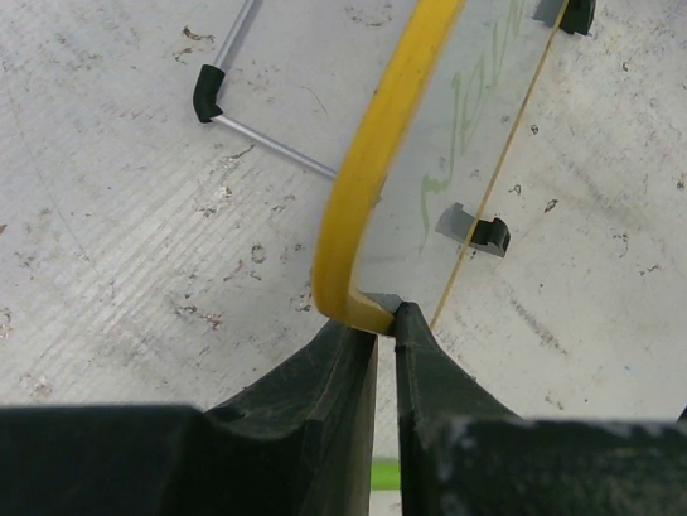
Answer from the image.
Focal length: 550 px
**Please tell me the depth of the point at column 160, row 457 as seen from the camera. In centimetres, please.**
3.5 centimetres.

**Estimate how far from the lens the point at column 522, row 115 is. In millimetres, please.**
299 millimetres.

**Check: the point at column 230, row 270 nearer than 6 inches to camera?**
No.

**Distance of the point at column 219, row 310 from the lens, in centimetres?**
27.0 centimetres.

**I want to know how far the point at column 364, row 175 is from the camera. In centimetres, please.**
7.1 centimetres.

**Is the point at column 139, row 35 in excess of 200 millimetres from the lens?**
Yes.

